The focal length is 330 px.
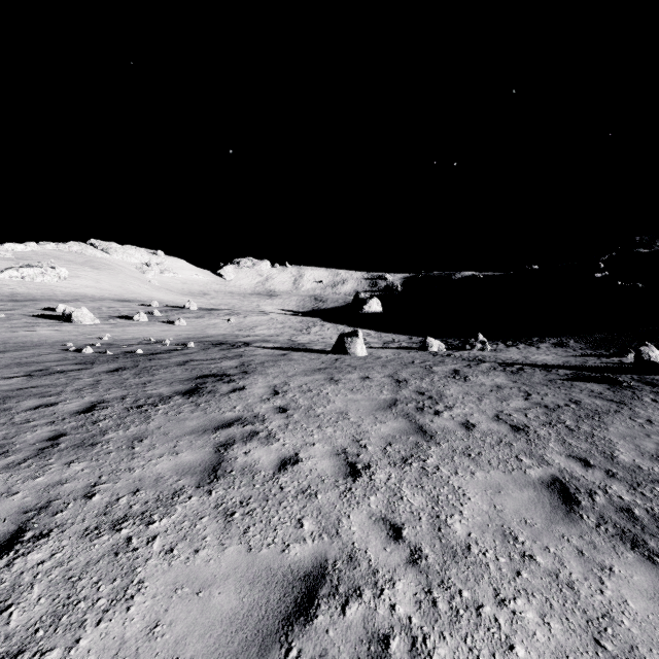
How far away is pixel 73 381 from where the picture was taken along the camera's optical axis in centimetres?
920

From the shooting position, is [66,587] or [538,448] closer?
[66,587]

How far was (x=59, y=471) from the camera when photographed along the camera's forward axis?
4707mm

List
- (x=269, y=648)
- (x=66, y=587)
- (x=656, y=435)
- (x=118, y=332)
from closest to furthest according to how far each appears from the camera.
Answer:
1. (x=269, y=648)
2. (x=66, y=587)
3. (x=656, y=435)
4. (x=118, y=332)

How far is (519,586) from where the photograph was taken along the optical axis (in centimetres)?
332

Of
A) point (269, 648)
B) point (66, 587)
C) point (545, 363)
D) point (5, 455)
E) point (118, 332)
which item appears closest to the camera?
point (269, 648)

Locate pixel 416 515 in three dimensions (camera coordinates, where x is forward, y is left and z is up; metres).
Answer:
(4.25, -1.12, -2.40)

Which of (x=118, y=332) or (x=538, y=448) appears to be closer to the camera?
(x=538, y=448)

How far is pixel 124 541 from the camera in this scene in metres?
3.51

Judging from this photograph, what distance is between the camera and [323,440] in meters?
6.21

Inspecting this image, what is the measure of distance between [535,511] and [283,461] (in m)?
3.66

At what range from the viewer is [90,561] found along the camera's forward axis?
10.6 feet

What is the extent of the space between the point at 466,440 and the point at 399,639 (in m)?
4.33

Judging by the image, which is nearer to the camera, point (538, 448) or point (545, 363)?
point (538, 448)

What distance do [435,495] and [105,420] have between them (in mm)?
6242

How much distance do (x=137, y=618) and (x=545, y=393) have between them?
420 inches

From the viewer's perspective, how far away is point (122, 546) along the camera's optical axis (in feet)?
11.3

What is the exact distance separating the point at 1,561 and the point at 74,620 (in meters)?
1.19

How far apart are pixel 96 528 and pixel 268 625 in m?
2.28

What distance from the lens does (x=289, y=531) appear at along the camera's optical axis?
3.80m

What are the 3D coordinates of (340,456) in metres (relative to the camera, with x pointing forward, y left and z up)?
(5.62, -0.18, -2.17)

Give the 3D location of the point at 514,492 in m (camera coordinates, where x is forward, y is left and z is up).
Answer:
(4.84, -2.71, -2.40)

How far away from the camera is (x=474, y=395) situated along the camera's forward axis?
935cm
